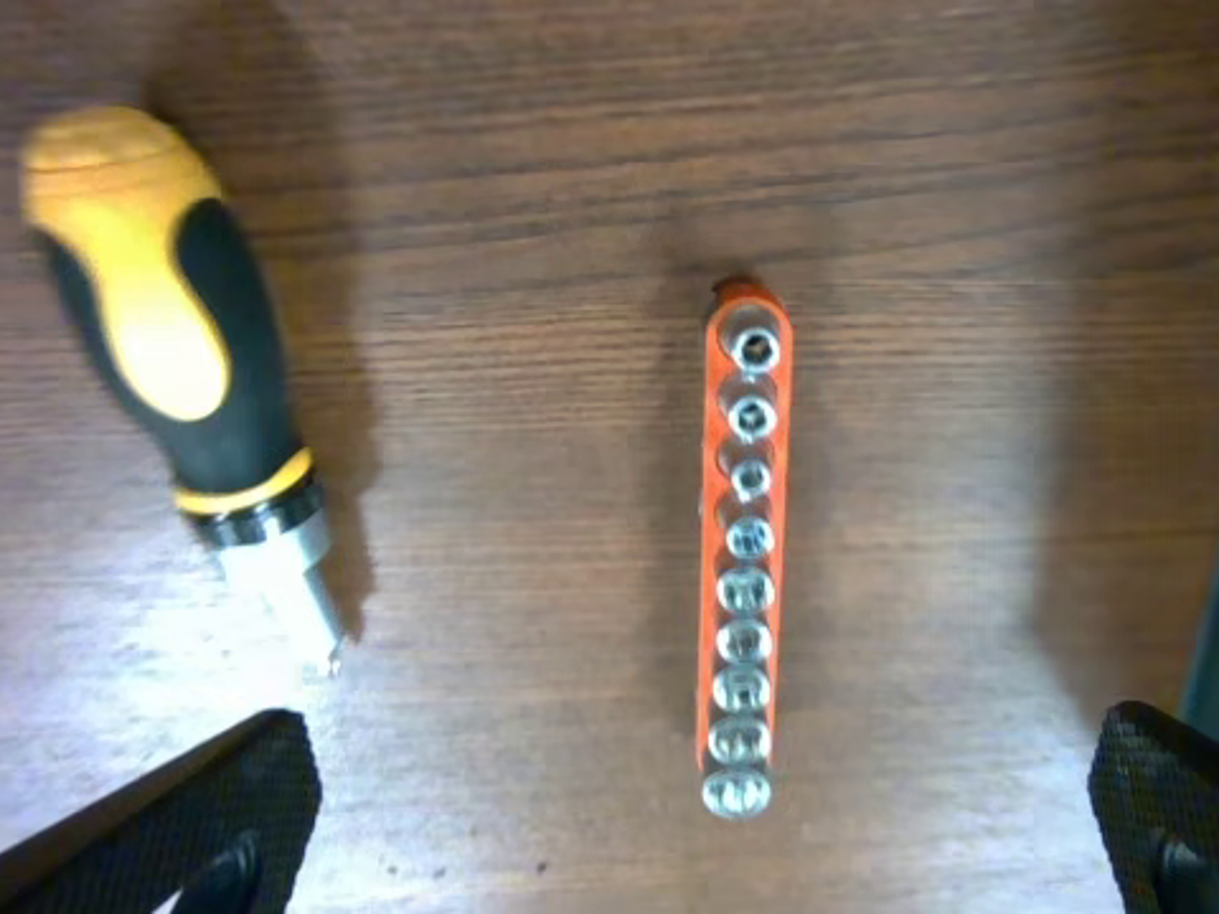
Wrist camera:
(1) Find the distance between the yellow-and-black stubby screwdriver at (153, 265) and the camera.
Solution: 4.9 inches
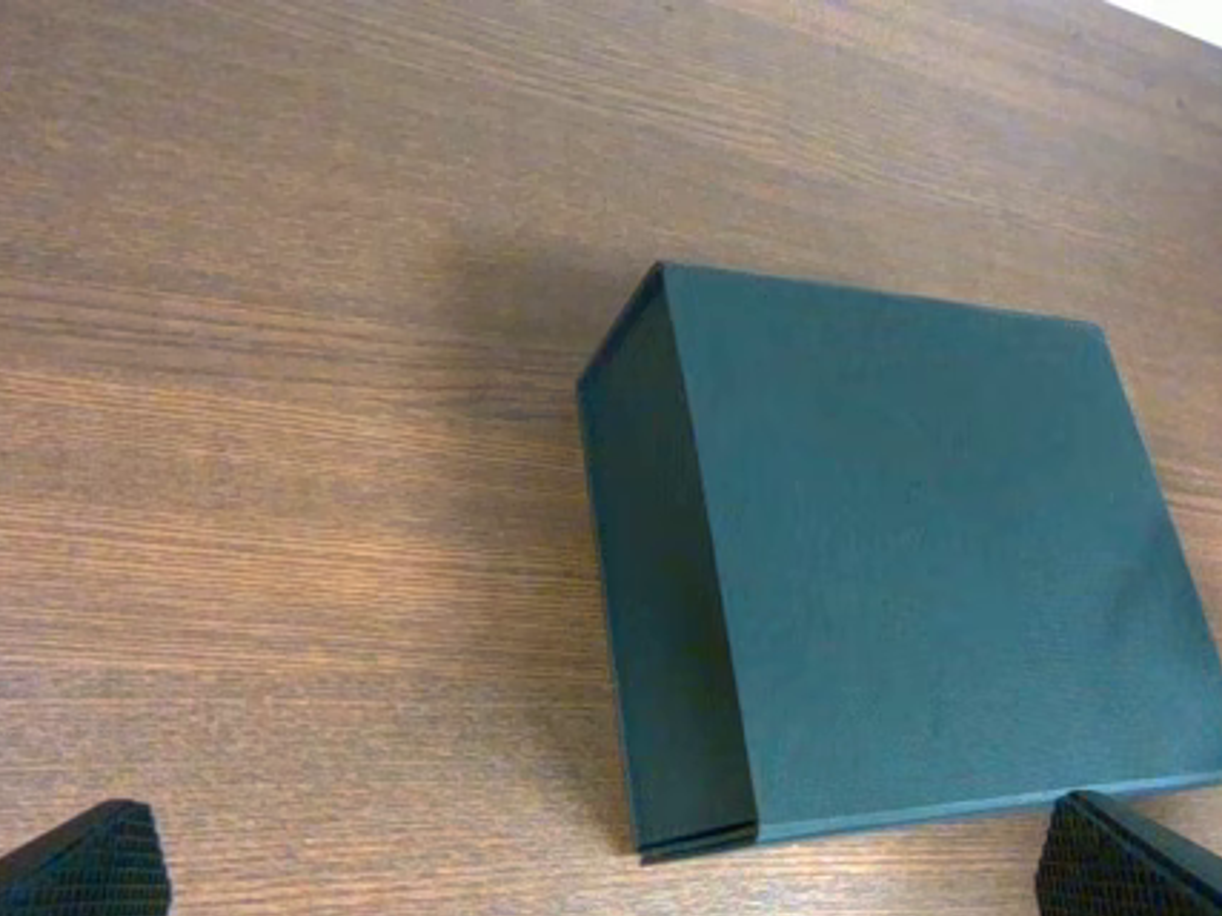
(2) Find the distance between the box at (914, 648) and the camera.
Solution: 11.1 inches
